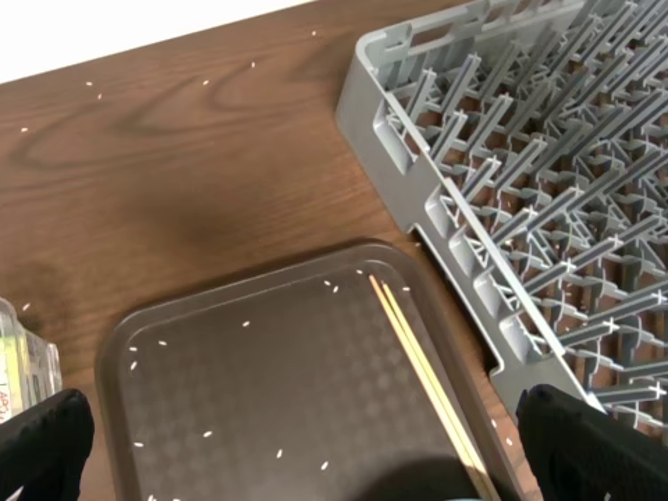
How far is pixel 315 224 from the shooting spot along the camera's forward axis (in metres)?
0.45

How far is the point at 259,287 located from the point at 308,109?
217 mm

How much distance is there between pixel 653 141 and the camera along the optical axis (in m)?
0.54

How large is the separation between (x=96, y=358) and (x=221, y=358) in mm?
106

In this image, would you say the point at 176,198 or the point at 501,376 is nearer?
the point at 501,376

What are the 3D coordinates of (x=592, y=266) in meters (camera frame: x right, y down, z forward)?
(0.257, 0.016, 0.465)

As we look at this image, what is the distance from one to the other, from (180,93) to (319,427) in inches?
14.83

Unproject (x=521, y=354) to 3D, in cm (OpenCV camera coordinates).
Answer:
(14.9, 8.3, 36.9)

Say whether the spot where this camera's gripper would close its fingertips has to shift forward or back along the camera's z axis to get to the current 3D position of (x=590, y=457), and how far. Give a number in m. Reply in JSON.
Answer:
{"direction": "back", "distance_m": 0.019}

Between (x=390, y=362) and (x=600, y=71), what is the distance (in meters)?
0.45

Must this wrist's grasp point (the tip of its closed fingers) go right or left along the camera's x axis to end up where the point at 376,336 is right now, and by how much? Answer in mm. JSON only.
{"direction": "right", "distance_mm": 45}

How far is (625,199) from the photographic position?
49.8 cm

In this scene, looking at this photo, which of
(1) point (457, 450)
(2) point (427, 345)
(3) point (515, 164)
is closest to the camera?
(1) point (457, 450)

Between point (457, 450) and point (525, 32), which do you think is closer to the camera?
point (457, 450)

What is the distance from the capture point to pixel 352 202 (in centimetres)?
46.9

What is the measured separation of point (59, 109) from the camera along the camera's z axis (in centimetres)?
46.2

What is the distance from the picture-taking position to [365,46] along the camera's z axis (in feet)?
1.38

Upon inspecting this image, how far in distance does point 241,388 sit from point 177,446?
67 mm

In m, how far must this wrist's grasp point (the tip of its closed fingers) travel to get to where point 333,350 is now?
0.32

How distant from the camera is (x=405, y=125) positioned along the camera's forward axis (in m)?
0.39

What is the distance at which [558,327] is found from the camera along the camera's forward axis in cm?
44.3

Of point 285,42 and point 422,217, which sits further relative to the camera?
point 285,42

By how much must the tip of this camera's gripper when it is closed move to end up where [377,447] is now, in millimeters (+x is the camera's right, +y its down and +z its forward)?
(43, 130, 283)

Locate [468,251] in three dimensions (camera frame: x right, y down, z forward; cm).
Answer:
(11.4, 0.1, 39.5)

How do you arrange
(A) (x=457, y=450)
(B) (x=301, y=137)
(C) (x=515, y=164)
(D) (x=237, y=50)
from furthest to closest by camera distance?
1. (D) (x=237, y=50)
2. (B) (x=301, y=137)
3. (C) (x=515, y=164)
4. (A) (x=457, y=450)

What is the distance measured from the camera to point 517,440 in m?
0.40

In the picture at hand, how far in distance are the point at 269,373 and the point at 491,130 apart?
0.33m
